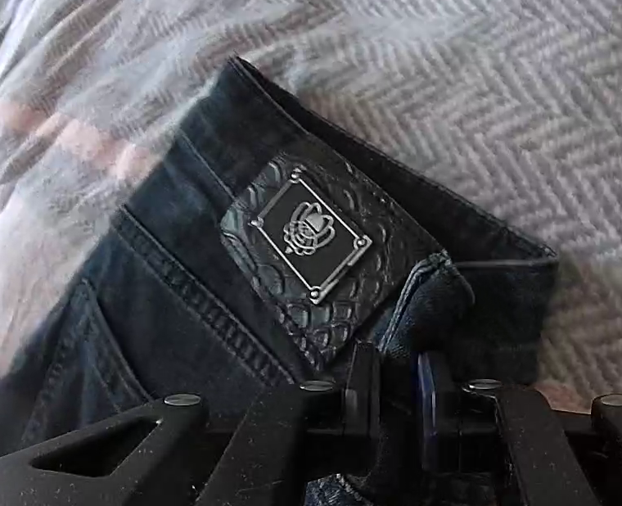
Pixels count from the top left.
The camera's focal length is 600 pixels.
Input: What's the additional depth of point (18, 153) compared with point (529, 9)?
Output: around 266 millimeters
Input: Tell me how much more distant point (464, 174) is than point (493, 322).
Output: around 31 millimeters
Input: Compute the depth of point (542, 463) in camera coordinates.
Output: around 70 millimeters
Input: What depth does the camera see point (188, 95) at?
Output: around 327 millimeters
